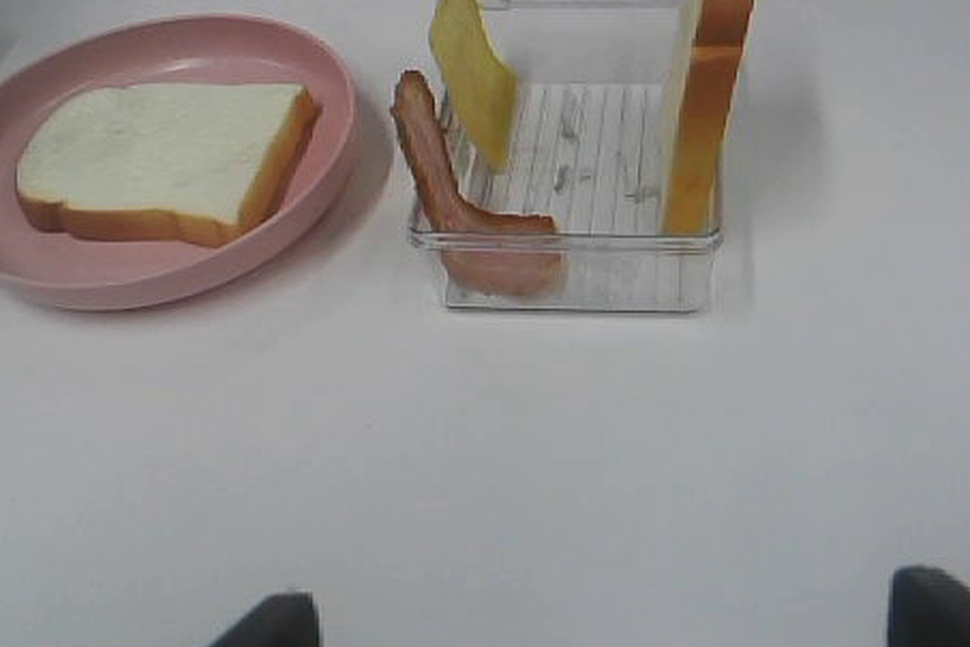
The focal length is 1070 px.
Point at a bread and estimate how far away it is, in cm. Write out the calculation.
Position in the image: (146, 159)
Edges: (18, 164), (294, 164)
Apparent span = 294 - 18 = 276 px
True span ≈ 13.1 cm
Distance = focal length · true span / apparent span = 1070 · 13.1 / 276 = 50.8 cm
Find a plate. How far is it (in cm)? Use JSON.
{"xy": [61, 271], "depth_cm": 50.2}
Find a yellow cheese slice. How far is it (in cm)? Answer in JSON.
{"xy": [480, 82], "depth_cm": 53.2}
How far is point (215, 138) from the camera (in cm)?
52.9
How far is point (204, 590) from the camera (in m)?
0.397
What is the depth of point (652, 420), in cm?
43.6
